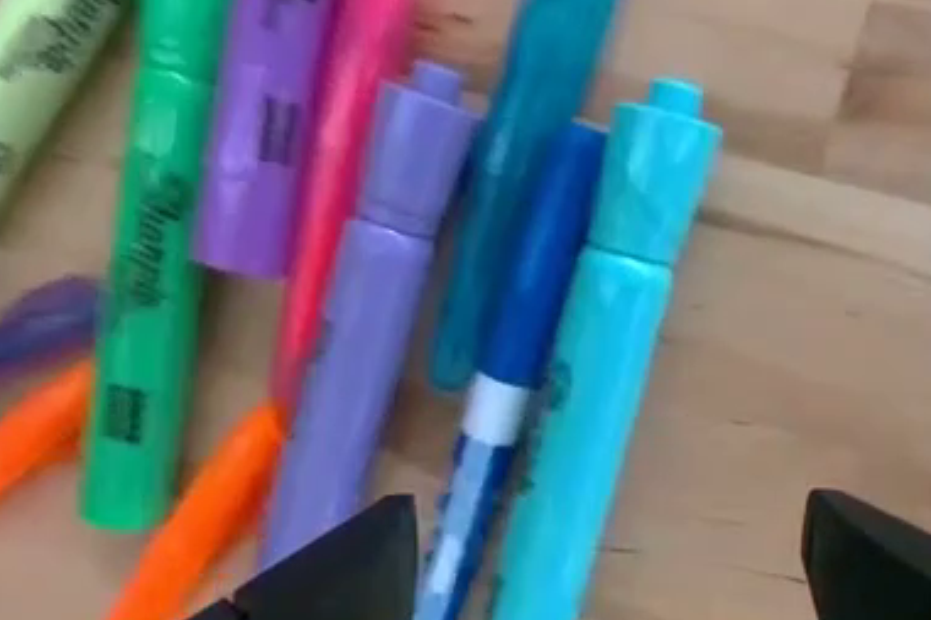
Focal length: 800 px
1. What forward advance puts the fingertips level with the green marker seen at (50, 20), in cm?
approximately 7.0 cm
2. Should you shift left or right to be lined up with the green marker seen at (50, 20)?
left
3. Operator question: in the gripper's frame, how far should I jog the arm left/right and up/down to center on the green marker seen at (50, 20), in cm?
left 10.6 cm, up 6.8 cm
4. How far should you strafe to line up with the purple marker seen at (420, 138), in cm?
left 3.3 cm
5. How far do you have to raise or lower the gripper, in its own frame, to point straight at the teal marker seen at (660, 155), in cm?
up 4.5 cm
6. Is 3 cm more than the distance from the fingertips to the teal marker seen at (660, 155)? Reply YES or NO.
NO
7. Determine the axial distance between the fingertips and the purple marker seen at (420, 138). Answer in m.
approximately 0.048 m
